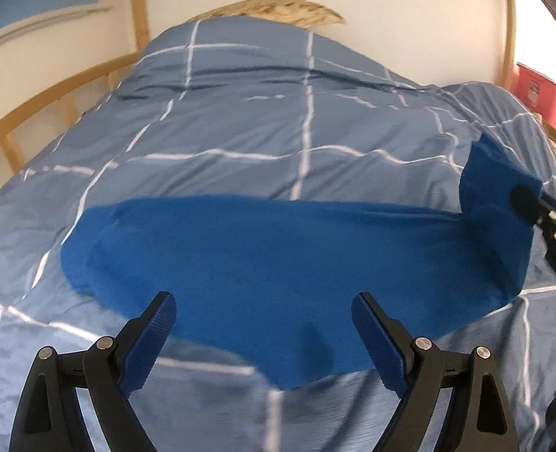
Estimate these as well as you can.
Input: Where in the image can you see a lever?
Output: Not in this picture
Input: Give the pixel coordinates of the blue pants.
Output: (285, 260)
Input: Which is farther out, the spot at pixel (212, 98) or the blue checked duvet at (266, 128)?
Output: The spot at pixel (212, 98)
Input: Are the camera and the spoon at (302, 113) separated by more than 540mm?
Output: Not in this picture
